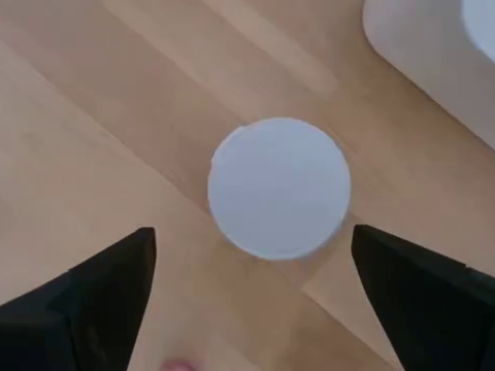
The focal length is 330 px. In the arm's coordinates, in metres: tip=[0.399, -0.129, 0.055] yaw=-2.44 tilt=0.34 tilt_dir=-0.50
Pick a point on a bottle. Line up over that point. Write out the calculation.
Bottle: at (277, 186)
Going straight down, the gripper lands at: (254, 241)
Error right in the picture ~ 0.007 m
Error up in the picture ~ 0.019 m
Picture right, in the arm's axes = (cos(yaw), sin(yaw)) = (cos(-2.44), sin(-2.44)) = (-0.764, -0.645)
Picture up, in the arm's axes = (-sin(yaw), cos(yaw)) = (0.645, -0.764)
Move = error right * picture right + error up * picture up = 0.007 * (-0.764, -0.645) + 0.019 * (0.645, -0.764) = (0.007, -0.019) m
Target = tip + move = (0.399, -0.129) + (0.007, -0.019) = (0.406, -0.148) m
Distance to move = sqrt(0.007**2 + (-0.019)**2) = 0.02025 m
Already lined up (within 0.02 m)? 0.02025 >= 0.02, so no
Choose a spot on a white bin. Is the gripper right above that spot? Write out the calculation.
White bin: at (473, 72)
Going straight down, the gripper lands at: (254, 241)
Error right in the picture ~ 0.076 m
Error up in the picture ~ 0.059 m
Picture right, in the arm's axes = (cos(yaw), sin(yaw)) = (cos(-2.44), sin(-2.44)) = (-0.764, -0.645)
Picture up, in the arm's axes = (-sin(yaw), cos(yaw)) = (0.645, -0.764)
Move = error right * picture right + error up * picture up = 0.076 * (-0.764, -0.645) + 0.059 * (0.645, -0.764) = (-0.020, -0.094) m
Target = tip + move = (0.399, -0.129) + (-0.020, -0.094) = (0.379, -0.223) m
Distance to move = sqrt((-0.020)**2 + (-0.094)**2) = 0.096 m
Lined up (within 0.02 m)? 0.096 >= 0.02, so no
